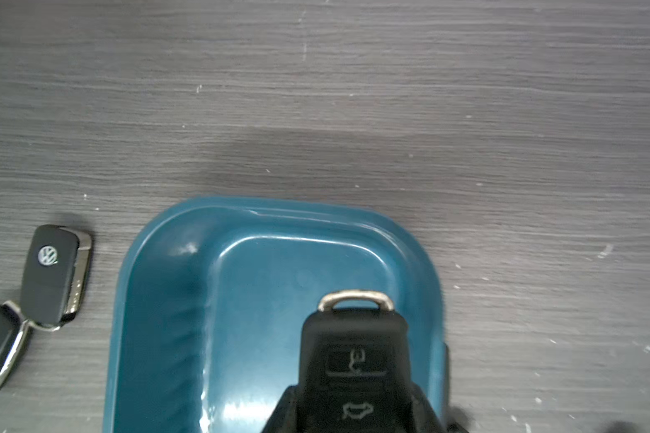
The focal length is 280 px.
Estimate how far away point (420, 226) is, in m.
0.203
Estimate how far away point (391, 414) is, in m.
0.075
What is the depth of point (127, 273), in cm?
13.1
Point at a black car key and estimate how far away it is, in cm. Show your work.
Location: (59, 254)
Edges: (44, 327), (64, 227)
Apparent span = sqrt((64 - 44)^2 + (327 - 227)^2) = 102 px
Real span: about 6.8 cm
Distance = focal length * real span / apparent span = 280 * 6.8 / 102 = 18.7 cm
